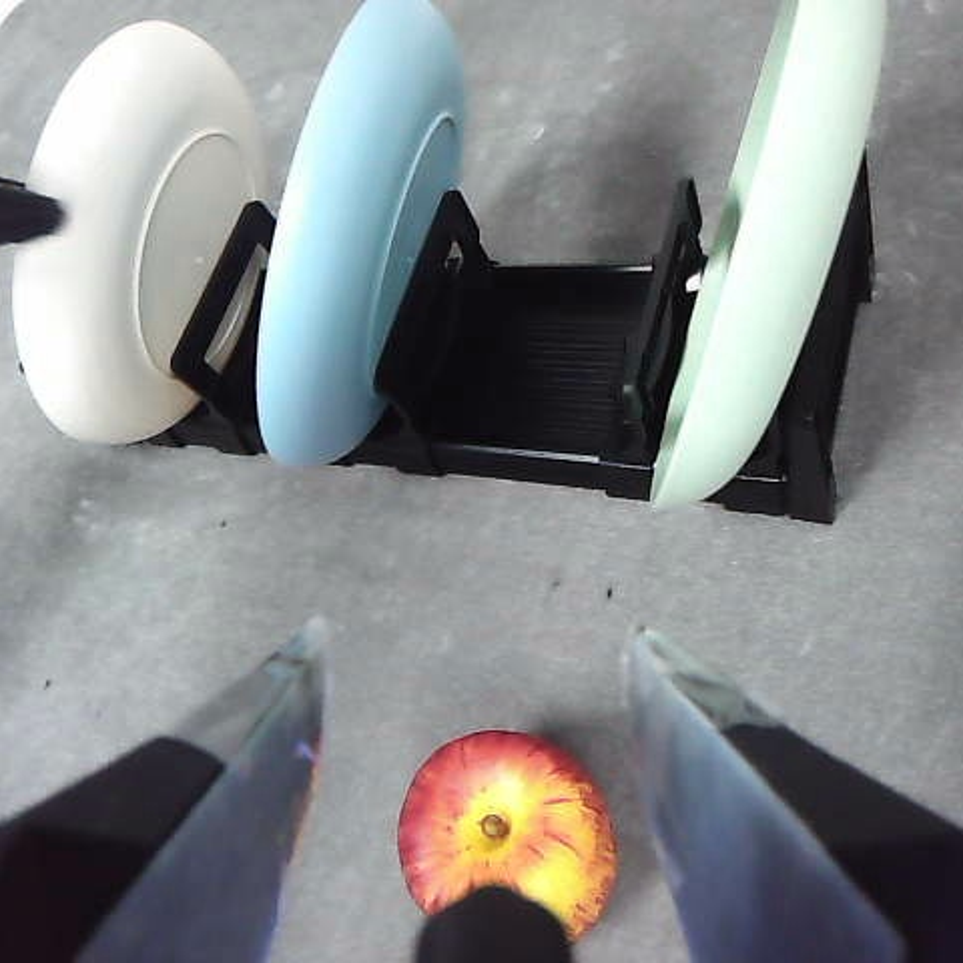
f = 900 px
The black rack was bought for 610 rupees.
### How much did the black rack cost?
The black rack cost 610 rupees.

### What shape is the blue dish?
Round, like a disc

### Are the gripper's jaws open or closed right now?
The gripper is open, with a wide gap between its jaws.

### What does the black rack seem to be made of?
It looks like it is made of plastic.

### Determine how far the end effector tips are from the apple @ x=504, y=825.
183 mm

